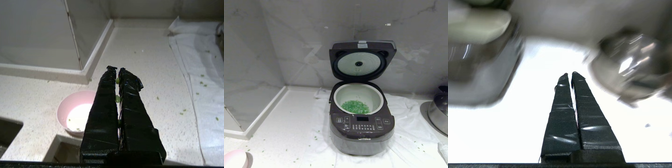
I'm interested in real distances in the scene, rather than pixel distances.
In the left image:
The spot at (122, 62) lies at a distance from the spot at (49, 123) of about twelve inches.
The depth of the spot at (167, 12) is twenty-seven inches.
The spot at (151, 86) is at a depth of eighteen inches.
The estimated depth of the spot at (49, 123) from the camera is fifteen inches.
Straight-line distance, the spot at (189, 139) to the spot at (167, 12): twenty-two inches.
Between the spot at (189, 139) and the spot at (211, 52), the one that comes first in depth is the spot at (189, 139).
